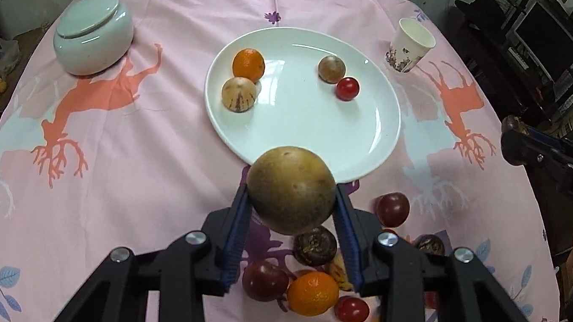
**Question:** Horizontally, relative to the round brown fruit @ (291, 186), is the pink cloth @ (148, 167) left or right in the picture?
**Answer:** left

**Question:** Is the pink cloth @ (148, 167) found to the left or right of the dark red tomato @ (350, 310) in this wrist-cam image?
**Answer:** left

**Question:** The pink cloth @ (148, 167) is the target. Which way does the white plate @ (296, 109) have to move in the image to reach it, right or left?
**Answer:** left

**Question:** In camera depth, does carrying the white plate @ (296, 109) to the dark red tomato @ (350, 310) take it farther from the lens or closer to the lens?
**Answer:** closer

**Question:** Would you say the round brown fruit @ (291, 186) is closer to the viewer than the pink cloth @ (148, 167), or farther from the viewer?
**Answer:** closer

